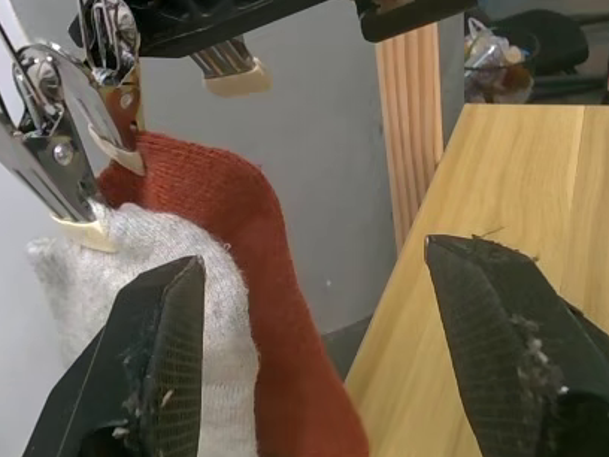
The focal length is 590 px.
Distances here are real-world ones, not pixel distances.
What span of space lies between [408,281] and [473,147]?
16.2 cm

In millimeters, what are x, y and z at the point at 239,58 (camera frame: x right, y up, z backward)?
(-19, 51, -177)

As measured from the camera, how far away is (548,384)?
6.6 centimetres

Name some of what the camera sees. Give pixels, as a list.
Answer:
- grey sock [229,371]
- red sock [245,266]

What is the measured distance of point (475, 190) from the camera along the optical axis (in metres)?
0.437

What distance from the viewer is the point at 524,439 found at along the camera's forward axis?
0.232 feet

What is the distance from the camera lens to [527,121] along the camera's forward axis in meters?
0.500

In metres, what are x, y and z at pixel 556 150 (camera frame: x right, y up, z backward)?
(0.193, 0.060, -0.459)

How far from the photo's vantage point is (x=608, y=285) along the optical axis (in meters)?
0.344

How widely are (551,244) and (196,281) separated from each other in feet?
1.082

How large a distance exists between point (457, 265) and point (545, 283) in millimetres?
16

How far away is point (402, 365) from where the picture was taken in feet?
1.079

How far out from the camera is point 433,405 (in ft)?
1.004

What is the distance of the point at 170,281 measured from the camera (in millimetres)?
86
